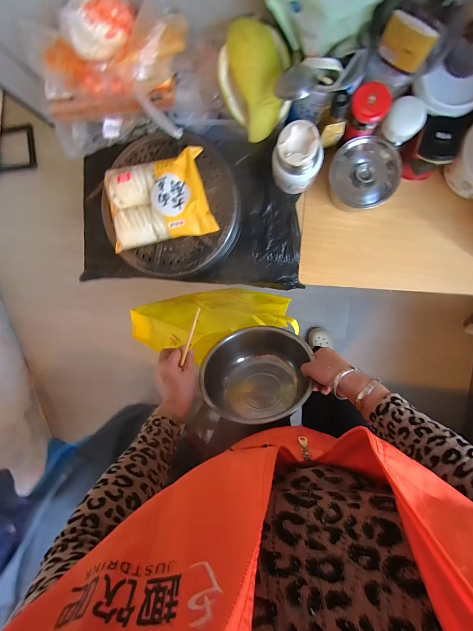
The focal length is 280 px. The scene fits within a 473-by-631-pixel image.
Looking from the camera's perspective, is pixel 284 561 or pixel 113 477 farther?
pixel 113 477

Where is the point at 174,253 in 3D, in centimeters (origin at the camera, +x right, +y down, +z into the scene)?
(-12.9, -13.0, 59.5)

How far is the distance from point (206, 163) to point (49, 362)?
1.18m

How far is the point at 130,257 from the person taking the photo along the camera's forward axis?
600 mm

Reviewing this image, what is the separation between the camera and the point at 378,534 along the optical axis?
0.17 m

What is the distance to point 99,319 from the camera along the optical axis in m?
1.37

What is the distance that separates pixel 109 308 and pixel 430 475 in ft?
4.62

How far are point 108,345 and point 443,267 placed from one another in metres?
1.37

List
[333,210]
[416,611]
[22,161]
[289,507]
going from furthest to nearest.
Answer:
1. [22,161]
2. [333,210]
3. [289,507]
4. [416,611]

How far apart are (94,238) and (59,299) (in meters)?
0.79

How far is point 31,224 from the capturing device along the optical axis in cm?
118.6

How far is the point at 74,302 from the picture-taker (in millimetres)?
1308

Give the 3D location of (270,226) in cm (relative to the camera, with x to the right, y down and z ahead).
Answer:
(7.5, -19.3, 62.1)

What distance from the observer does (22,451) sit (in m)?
1.09

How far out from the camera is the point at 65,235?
1.25 meters

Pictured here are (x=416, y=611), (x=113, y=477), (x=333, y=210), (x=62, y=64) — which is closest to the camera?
(x=416, y=611)

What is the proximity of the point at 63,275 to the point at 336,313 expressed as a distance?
3.897 ft

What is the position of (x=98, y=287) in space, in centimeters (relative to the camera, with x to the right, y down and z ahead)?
(-65.2, -13.0, 134.8)

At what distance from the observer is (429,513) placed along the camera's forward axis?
0.19 metres

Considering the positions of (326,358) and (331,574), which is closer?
(331,574)

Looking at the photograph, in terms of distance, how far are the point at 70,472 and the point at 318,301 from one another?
37.85 inches

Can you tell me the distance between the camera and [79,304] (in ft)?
4.33
